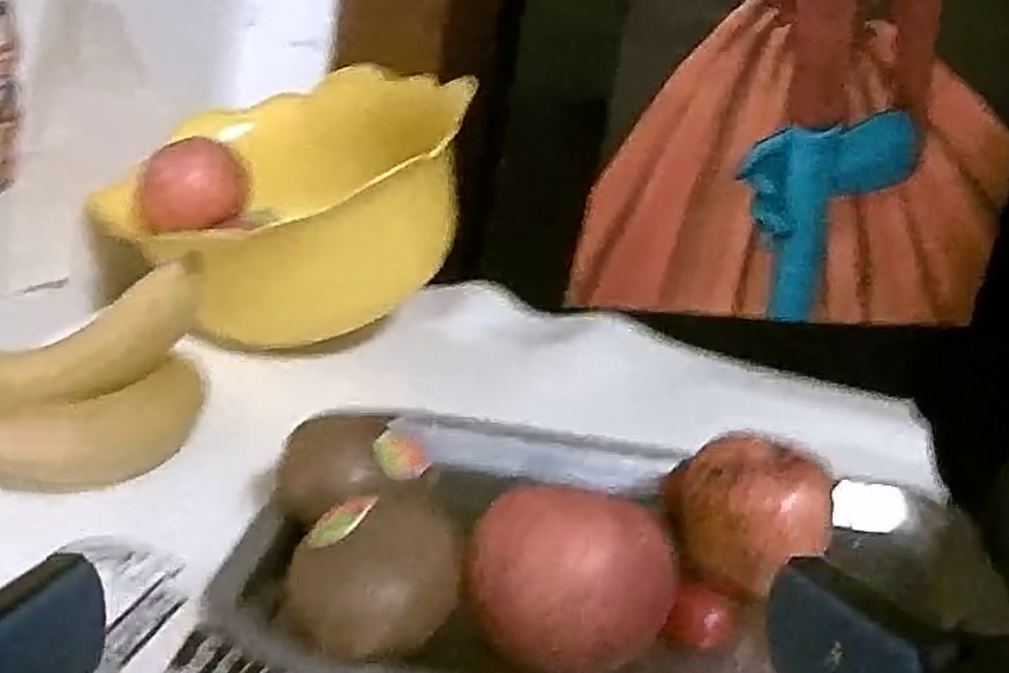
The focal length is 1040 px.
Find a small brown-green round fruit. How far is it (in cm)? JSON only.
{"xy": [375, 577], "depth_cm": 32.1}
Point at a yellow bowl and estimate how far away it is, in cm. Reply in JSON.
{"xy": [360, 235], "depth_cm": 52.1}
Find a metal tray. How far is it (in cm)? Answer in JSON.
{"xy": [897, 539], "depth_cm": 44.5}
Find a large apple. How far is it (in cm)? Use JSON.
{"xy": [749, 501], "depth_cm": 37.9}
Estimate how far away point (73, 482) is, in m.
0.398
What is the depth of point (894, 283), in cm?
116.0
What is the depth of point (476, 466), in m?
0.480
